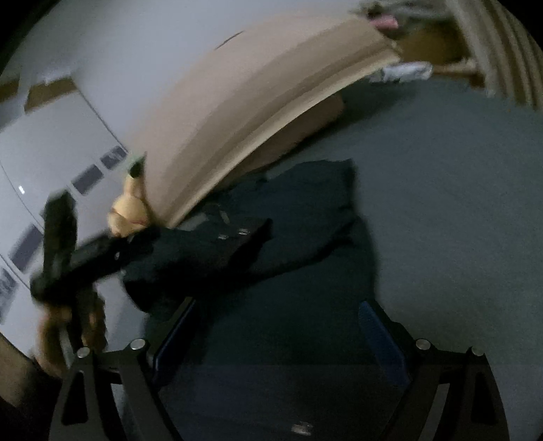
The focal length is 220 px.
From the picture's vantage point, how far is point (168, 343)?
0.07 m

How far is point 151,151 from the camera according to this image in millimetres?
650

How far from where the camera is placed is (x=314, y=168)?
1.186 feet

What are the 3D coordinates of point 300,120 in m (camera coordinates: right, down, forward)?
(0.077, -0.278, 0.546)

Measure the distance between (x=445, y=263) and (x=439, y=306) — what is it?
0.04 metres

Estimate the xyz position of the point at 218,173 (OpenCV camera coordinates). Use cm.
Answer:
(-15.4, -13.8, 60.6)

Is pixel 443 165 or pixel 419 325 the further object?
pixel 443 165

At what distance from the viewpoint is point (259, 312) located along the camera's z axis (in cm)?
20.7

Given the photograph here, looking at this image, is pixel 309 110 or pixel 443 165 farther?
pixel 309 110

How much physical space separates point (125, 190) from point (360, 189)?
741 millimetres

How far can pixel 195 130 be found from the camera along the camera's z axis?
54.5 cm

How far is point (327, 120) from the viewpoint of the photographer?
1.879 ft

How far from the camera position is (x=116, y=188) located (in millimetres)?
1502

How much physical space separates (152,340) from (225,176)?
0.61 m

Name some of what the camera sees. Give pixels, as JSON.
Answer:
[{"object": "sleeve", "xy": [204, 258]}]

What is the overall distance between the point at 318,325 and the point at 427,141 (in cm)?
33.8

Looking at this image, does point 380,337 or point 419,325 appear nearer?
point 380,337

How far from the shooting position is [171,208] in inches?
27.43
